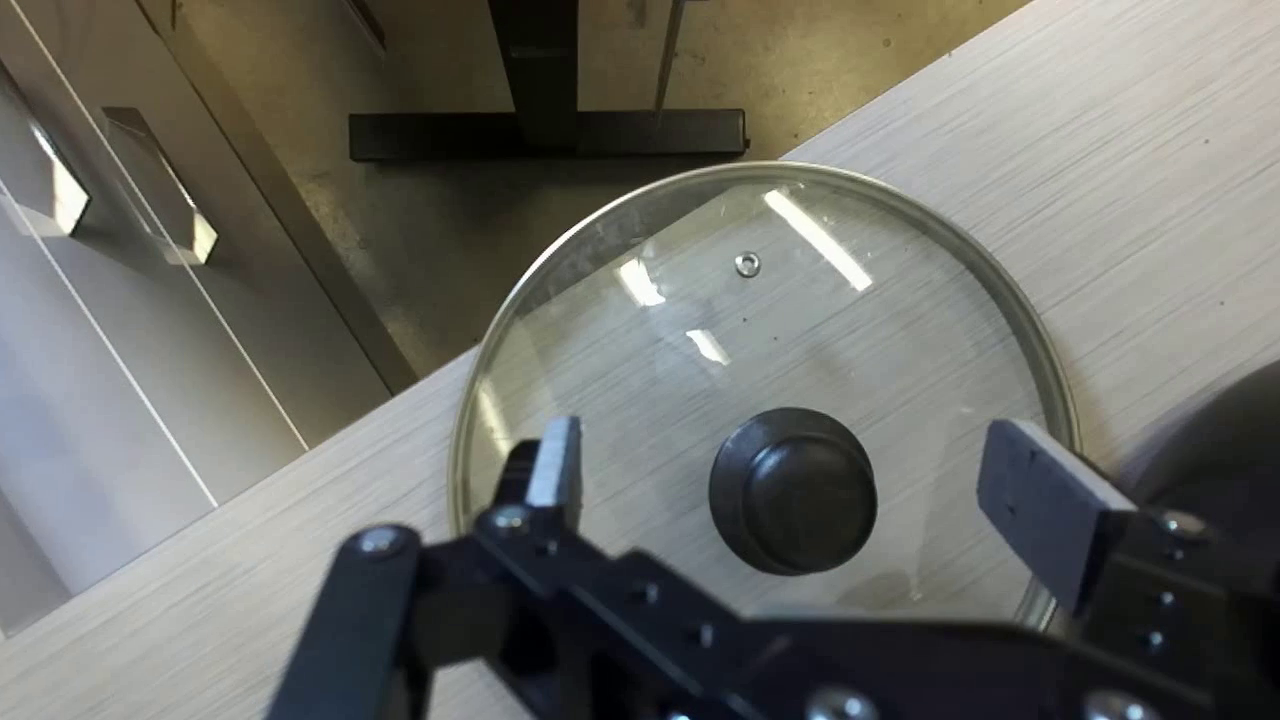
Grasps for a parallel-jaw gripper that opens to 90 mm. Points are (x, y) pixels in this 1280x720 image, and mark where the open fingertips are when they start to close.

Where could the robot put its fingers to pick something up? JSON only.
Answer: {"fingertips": [[728, 588], [827, 384]]}

